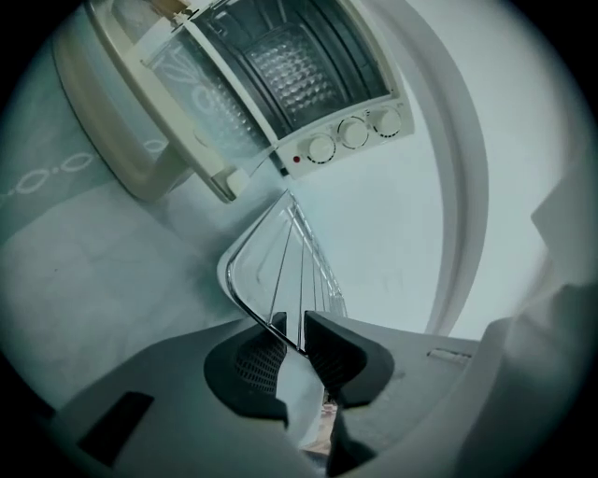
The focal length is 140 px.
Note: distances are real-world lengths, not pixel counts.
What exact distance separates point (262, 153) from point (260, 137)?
31 millimetres

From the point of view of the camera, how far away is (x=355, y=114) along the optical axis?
0.166 metres

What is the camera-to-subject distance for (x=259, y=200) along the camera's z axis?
0.637ft

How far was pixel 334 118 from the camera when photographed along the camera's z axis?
17.5 centimetres

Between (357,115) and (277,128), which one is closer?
(357,115)

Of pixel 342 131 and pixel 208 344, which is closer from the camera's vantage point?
pixel 208 344

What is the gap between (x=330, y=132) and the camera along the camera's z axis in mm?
189

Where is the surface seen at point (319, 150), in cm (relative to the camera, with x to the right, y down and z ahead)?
(3.2, -14.3, 20.1)

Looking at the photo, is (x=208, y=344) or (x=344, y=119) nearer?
(x=208, y=344)

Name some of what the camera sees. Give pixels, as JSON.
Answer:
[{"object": "rim wire", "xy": [280, 251]}]

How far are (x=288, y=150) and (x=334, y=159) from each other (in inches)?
3.19

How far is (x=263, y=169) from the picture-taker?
21.3 centimetres

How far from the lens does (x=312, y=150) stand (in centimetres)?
20.1

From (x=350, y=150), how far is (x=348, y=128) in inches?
1.62

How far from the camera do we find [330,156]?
21.6 centimetres

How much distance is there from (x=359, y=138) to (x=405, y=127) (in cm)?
8.8

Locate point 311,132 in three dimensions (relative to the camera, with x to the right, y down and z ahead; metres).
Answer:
(0.020, -0.172, 0.191)

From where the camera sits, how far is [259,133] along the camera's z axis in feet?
0.675
